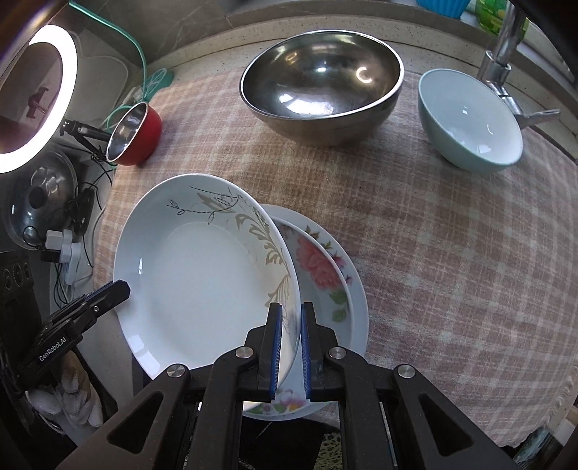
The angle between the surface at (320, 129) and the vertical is 9 degrees.
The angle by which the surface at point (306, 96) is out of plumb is 74 degrees.
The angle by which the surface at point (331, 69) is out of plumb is 52 degrees.
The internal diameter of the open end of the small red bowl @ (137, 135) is 10.3cm.
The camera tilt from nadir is 19 degrees.
